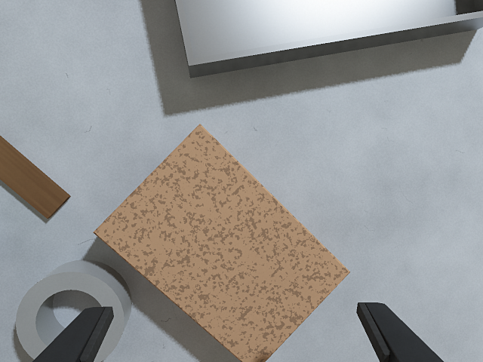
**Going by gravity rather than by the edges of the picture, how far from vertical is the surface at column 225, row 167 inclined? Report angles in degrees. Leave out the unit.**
90

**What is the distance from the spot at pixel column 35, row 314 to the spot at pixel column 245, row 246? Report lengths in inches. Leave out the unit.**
4

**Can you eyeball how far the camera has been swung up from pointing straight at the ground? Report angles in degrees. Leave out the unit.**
8

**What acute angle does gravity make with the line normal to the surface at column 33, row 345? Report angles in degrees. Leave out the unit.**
0

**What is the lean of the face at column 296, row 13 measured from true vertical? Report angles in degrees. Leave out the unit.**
90

